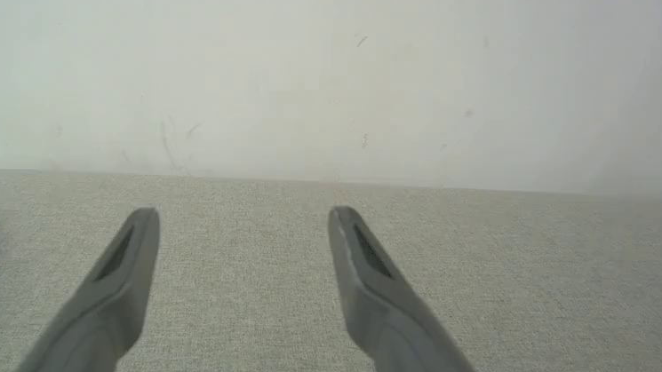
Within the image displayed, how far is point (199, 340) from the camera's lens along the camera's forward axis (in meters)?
0.26

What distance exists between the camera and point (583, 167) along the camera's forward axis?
2.189 feet

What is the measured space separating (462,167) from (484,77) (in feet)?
0.43

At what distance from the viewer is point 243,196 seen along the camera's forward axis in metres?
0.41

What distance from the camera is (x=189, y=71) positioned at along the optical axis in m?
0.51

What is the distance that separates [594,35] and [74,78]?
63.1 cm

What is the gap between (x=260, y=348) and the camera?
0.26 metres

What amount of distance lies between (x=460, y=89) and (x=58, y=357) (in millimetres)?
569

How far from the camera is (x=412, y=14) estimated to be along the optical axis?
50.9 cm

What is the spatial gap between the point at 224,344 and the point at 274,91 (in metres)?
0.35

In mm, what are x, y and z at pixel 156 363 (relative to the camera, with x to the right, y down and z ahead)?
(-98, 101, 239)

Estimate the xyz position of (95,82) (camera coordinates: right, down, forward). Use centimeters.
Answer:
(-29.0, -12.7, 49.5)

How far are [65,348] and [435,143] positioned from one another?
22.96 inches

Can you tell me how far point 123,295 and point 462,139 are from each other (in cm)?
58.5

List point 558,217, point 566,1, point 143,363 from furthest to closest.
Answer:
point 566,1 > point 558,217 > point 143,363

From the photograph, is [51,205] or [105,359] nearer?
[105,359]

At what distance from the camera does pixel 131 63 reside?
1.607 ft

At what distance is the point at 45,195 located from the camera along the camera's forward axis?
0.37m

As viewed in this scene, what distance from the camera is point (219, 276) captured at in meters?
0.30

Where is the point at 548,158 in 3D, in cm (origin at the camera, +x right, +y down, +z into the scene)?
(29.5, -3.8, 65.0)

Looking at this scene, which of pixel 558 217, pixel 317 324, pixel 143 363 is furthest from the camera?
pixel 558 217

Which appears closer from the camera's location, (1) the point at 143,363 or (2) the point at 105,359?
(2) the point at 105,359

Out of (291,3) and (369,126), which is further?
(369,126)
